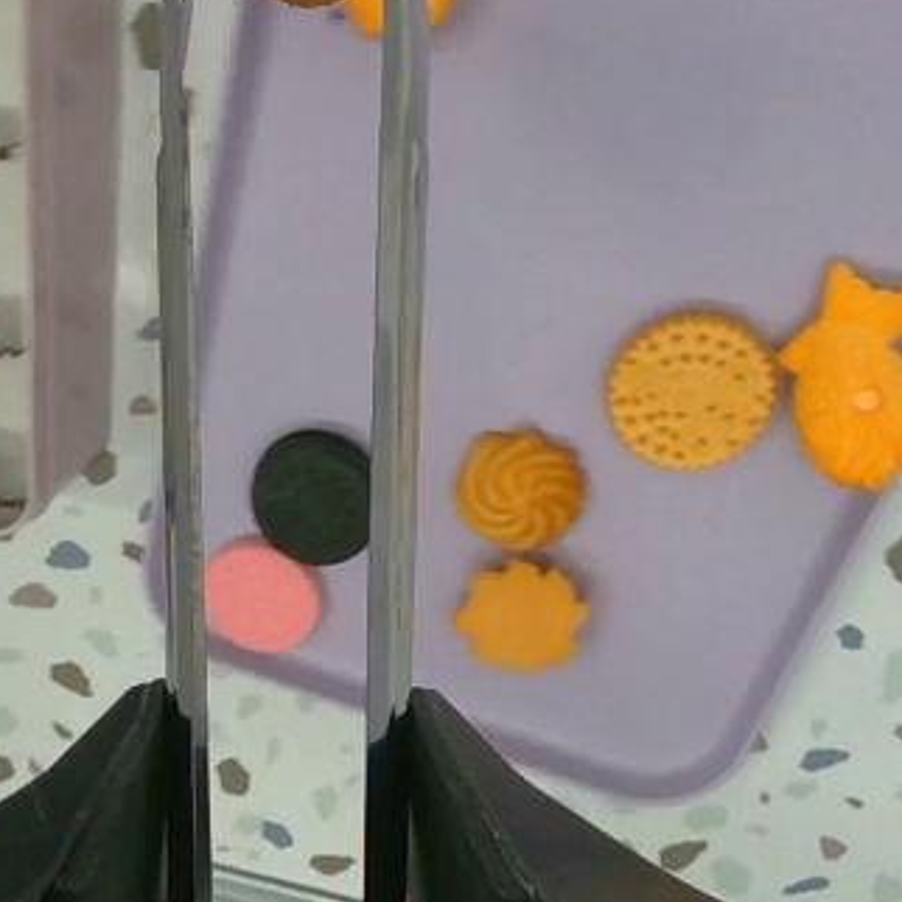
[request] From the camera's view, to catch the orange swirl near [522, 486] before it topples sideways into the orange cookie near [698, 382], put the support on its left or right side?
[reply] right
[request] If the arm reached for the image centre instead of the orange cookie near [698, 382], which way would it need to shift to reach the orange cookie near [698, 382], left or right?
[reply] right
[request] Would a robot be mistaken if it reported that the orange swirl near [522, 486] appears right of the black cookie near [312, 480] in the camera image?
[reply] no
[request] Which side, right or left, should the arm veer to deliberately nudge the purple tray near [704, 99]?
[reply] right
